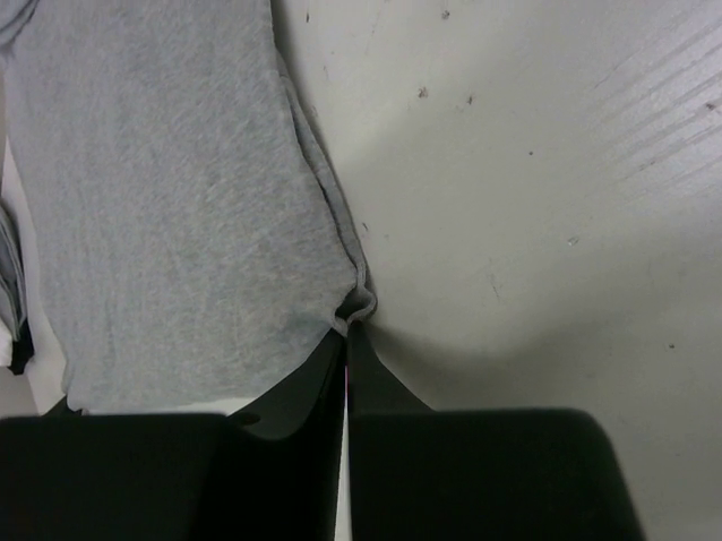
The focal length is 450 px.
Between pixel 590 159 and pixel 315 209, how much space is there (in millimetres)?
87

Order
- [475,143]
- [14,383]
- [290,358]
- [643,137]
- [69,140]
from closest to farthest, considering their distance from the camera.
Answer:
[643,137] < [475,143] < [290,358] < [69,140] < [14,383]

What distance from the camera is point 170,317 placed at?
0.246 metres

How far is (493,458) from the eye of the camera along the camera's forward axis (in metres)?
0.031

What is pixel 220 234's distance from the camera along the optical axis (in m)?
0.197

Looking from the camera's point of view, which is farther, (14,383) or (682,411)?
(14,383)

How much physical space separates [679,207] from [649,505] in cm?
6.6

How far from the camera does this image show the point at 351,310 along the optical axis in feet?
0.492

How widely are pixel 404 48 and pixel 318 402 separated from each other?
96mm

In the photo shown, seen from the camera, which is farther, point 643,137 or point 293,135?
point 293,135

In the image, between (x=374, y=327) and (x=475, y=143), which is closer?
(x=475, y=143)

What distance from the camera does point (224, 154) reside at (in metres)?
0.185

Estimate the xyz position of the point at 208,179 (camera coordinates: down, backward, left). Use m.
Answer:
(-0.040, -0.196, 0.067)

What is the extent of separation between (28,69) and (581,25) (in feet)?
1.415

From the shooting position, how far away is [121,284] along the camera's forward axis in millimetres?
290

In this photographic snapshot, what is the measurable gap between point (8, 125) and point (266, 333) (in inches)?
17.41

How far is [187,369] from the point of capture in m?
0.241

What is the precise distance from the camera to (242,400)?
8.20 inches

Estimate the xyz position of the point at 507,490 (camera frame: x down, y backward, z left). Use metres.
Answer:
(0.015, -0.030, -0.010)

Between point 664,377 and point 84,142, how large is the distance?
0.345 meters

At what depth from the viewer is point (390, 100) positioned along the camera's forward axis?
0.128m

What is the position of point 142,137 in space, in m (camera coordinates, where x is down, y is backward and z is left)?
(-0.071, -0.237, 0.117)

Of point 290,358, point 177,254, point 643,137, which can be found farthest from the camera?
point 177,254
